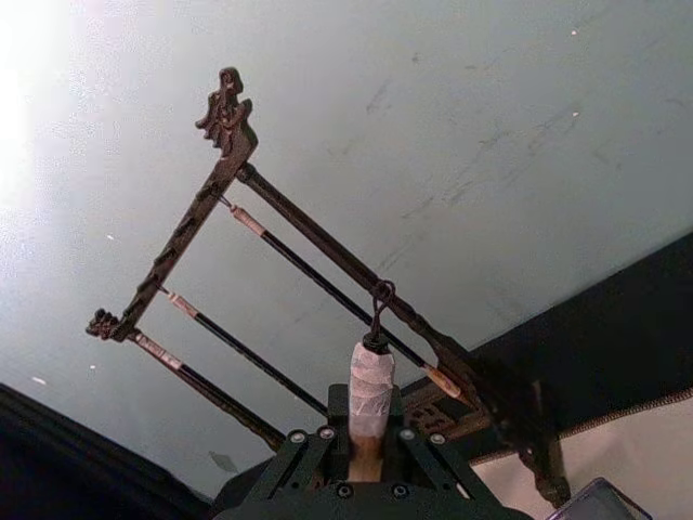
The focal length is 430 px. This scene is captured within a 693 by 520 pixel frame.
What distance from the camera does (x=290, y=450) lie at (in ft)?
0.424

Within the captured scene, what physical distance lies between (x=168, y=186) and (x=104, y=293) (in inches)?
10.31

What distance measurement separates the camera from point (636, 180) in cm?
37.0

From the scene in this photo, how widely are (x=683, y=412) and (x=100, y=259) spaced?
67.6 cm

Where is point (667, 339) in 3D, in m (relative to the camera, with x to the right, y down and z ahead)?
(0.252, 0.062, 0.329)

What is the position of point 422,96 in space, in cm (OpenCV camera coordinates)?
(7.0, -14.5, 37.6)

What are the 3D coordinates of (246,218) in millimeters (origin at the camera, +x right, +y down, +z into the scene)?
(-65, -28, 286)

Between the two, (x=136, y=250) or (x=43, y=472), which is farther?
(x=43, y=472)

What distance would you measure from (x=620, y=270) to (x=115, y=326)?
506mm

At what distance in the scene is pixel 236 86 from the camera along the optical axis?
249 mm

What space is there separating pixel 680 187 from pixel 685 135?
4.7 cm

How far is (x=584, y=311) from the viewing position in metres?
0.418

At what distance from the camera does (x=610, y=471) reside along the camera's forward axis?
29.6 centimetres

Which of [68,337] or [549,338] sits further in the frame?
[68,337]

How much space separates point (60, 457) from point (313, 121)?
94.2 cm

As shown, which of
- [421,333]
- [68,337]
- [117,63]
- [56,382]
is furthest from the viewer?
[56,382]

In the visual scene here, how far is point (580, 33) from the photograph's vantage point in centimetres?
32.0

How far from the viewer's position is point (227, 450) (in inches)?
33.63

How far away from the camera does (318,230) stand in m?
0.292

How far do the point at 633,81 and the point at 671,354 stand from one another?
8.36 inches

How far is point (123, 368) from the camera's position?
0.775 metres

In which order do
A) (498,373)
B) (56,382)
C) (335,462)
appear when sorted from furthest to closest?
(56,382), (498,373), (335,462)

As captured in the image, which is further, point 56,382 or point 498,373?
point 56,382
